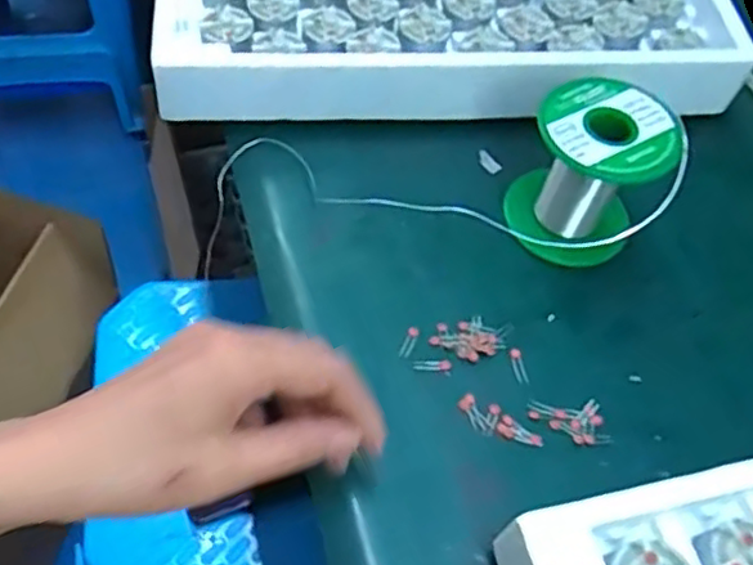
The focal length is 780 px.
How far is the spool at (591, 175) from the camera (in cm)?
41.2
